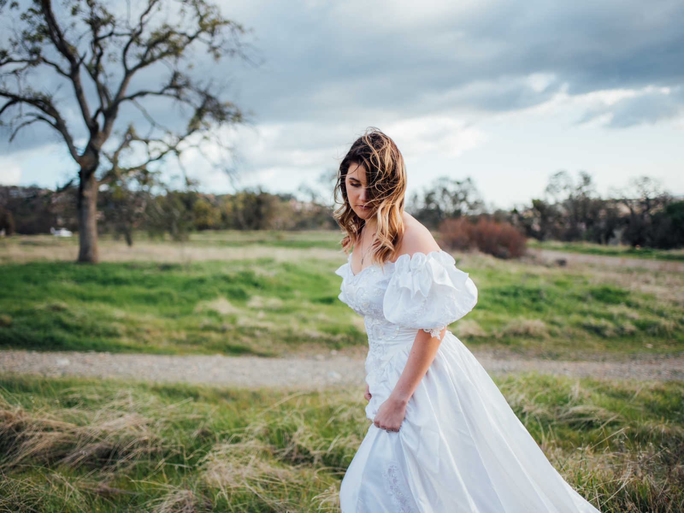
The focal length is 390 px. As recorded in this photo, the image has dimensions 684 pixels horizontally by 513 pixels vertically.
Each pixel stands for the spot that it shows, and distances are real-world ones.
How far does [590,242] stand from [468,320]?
313 inches

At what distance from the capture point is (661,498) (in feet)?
7.39

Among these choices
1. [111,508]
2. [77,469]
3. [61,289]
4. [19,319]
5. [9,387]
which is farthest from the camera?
[61,289]

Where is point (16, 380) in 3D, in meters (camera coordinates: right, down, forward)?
(-3.78, 1.44, 4.51)

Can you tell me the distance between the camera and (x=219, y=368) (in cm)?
595

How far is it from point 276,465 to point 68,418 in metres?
2.10

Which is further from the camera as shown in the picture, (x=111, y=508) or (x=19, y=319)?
(x=19, y=319)

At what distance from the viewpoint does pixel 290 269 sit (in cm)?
1270

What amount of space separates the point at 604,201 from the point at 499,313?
695 centimetres

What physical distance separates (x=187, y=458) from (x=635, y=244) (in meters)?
12.9

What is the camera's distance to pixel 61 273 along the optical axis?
11141 mm

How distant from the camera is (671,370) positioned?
17.7 ft

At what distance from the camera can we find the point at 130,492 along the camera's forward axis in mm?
2742

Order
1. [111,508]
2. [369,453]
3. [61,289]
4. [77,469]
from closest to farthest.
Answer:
[369,453]
[111,508]
[77,469]
[61,289]

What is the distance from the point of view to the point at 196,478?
288cm

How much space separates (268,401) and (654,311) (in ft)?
26.9

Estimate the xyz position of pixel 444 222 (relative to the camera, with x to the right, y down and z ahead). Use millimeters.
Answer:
(4611, -1531, 17516)

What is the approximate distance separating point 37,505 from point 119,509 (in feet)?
1.70

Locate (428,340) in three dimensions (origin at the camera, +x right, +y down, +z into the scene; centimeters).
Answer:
(36, 35, 160)

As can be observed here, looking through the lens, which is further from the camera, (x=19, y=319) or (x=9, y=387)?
(x=19, y=319)

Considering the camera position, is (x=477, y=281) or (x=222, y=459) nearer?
(x=222, y=459)

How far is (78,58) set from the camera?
38.2 feet

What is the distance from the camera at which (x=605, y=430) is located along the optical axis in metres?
3.45
